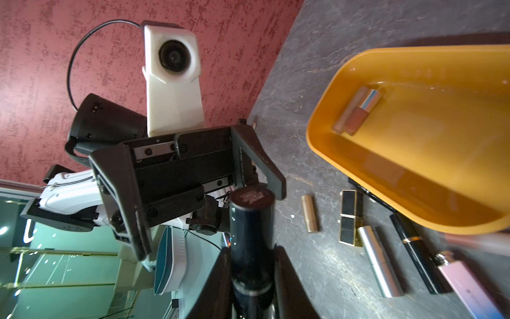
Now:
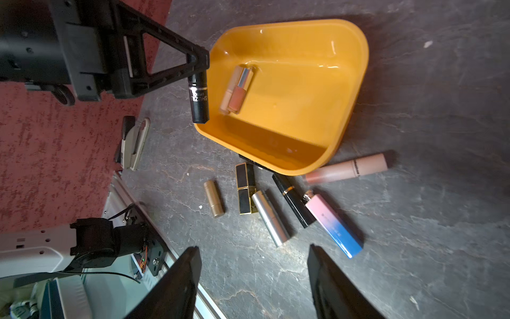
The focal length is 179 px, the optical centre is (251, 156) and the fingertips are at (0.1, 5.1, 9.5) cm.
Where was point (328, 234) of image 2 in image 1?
[470, 317]
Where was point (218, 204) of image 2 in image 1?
[313, 221]
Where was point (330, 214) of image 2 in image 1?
[482, 296]
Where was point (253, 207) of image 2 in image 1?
[357, 240]
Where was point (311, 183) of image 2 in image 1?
[452, 242]
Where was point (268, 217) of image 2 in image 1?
[377, 260]
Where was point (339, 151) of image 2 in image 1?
out of view
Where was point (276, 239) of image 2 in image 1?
[384, 288]
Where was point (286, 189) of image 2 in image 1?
[410, 238]
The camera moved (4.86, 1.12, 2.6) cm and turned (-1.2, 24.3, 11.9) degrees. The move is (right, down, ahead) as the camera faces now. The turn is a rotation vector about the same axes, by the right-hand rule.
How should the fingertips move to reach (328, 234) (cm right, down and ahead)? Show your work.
Same point in image 1: (470, 317)
Lens distortion: small
With the camera's turn undone = (470, 317) rotated by (1.2, -24.3, -11.9) degrees = (355, 236)
Disparity in x = 355 - 328 = 27 px
Pixels from centre = 355 - 251 = 104 px
Depth = (focal length · move right - pixels from centre · move ahead) / disparity = (179 · 4.86 - 104 · 2.6) / 27 = (869.94 - 270.4) / 27 = 599.54 / 27 = 22.2 cm
Right of the camera ≈ 9.5 cm
Down from the camera ≈ 9.1 cm
From the fingertips = (right, down, depth) - fingertips = (9.5, 9.1, 22.2) - (0.1, 5.1, 9.5) = (9.4, 4.0, 12.7) cm
Is that point where the fingertips would close? no
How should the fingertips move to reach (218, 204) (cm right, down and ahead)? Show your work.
Same point in image 1: (313, 221)
Lens distortion: small
With the camera's turn undone = (313, 221) rotated by (1.2, -24.3, -11.9) degrees = (246, 207)
Disparity in x = 246 - 218 = 28 px
Pixels from centre = 246 - 251 = -5 px
Depth = (focal length · move right - pixels from centre · move ahead) / disparity = (179 · 4.86 - (-5) · 2.6) / 28 = (869.94 - (-13)) / 28 = 882.94 / 28 = 31.5 cm
Right of the camera ≈ -5.7 cm
Down from the camera ≈ 7.9 cm
From the fingertips = (right, down, depth) - fingertips = (-5.7, 7.9, 31.5) - (0.1, 5.1, 9.5) = (-5.8, 2.8, 22.0) cm
Is that point where the fingertips would close? no
